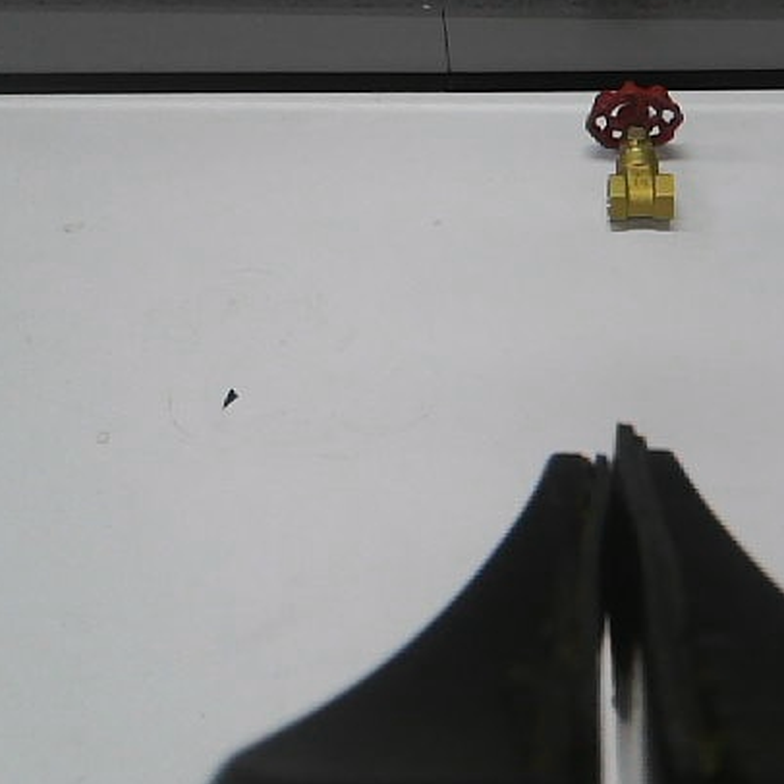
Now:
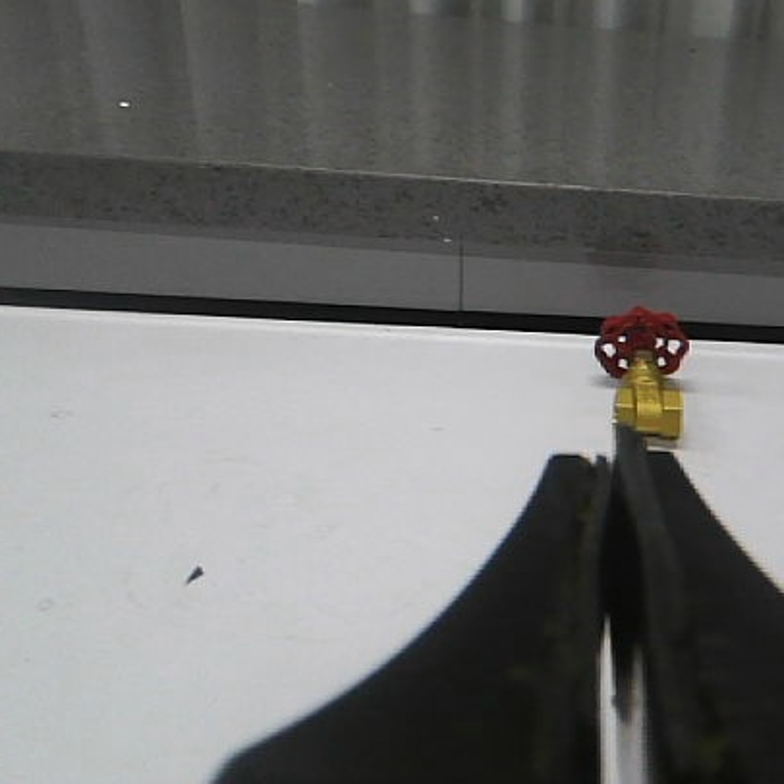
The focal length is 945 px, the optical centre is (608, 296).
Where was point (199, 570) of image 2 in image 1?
[233, 393]
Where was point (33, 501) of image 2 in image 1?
[73, 326]
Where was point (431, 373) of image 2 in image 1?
[426, 153]
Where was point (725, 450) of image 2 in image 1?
[716, 229]
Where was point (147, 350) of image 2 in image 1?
[143, 142]
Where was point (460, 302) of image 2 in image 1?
[447, 61]
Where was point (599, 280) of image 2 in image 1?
[590, 36]
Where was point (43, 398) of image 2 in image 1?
[56, 208]
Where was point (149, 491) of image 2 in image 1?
[177, 309]
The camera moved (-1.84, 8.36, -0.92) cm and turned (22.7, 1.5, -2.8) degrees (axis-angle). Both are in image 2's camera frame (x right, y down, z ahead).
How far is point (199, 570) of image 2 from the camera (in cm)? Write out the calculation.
Same point in image 1: (233, 393)
Lens distortion: small
Corrected for the turn = (233, 393) rotated by (-22.7, -1.5, 2.8) degrees = (138, 791)
Disparity in y = 791 − 570 = 221 px
Pixels from centre = 791 − 296 = 495 px
Depth = (focal length × move down − pixels from centre × move ahead) ÷ disparity = (945 × 8.36 − 495 × (-0.92)) ÷ 221 = (7900.2 − (-455.4)) ÷ 221 = 8355.6 ÷ 221 = 37.8 cm
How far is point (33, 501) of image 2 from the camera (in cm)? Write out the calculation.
Same point in image 1: (73, 326)
Lens distortion: small
Corrected for the turn = (73, 326) rotated by (-22.7, -1.5, 2.8) degrees = (-23, 699)
Disparity in y = 699 − 501 = 198 px
Pixels from centre = 699 − 296 = 403 px
Depth = (focal length × move down − pixels from centre × move ahead) ÷ disparity = (945 × 8.36 − 403 × (-0.92)) ÷ 198 = (7900.2 − (-370.76)) ÷ 198 = 8270.96 ÷ 198 = 41.8 cm
